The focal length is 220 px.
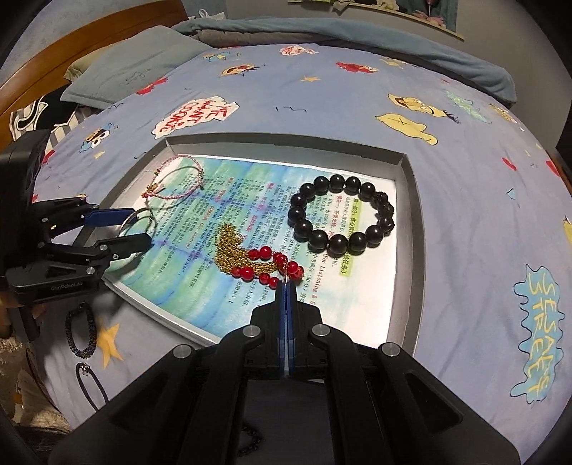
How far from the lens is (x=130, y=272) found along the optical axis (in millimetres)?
163

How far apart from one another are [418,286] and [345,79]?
0.490m

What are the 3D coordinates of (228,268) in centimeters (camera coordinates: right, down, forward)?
(-4.1, 2.6, 16.1)

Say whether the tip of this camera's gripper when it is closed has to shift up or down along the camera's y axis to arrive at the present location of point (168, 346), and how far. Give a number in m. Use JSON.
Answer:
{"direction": "down", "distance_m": 0.044}

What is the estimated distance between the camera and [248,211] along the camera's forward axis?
0.193m

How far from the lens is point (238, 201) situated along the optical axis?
202 mm

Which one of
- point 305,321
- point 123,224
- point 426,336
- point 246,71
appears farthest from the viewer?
point 246,71

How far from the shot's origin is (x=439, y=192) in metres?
0.186

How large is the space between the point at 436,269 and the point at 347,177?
0.389 feet

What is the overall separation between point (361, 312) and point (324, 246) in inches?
2.14

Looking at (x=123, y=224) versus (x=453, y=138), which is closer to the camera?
(x=123, y=224)

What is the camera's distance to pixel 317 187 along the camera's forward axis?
19.2 centimetres

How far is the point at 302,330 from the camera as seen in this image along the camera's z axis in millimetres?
76

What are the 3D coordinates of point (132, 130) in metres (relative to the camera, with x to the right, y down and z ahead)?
(-0.316, -0.218, 0.344)

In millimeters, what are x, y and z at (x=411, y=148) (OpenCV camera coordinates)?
(164, -109, 230)

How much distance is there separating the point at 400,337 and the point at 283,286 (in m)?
0.075

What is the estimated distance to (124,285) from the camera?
15.2 centimetres

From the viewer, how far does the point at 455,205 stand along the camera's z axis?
175 millimetres

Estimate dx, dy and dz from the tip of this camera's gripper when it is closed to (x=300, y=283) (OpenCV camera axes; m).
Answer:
(0.011, -0.002, 0.020)

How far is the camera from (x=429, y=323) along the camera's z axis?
11.9cm

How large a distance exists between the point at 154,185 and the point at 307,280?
0.692 ft

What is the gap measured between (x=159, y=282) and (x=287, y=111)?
0.967ft

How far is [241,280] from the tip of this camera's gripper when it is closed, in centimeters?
4.1

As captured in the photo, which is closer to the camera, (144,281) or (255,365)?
(255,365)

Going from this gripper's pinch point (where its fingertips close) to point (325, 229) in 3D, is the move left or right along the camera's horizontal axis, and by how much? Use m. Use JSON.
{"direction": "right", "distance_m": 0.033}

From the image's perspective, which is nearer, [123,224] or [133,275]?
[133,275]

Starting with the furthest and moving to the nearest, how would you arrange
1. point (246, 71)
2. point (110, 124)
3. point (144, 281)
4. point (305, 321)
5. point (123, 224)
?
1. point (246, 71)
2. point (110, 124)
3. point (123, 224)
4. point (144, 281)
5. point (305, 321)
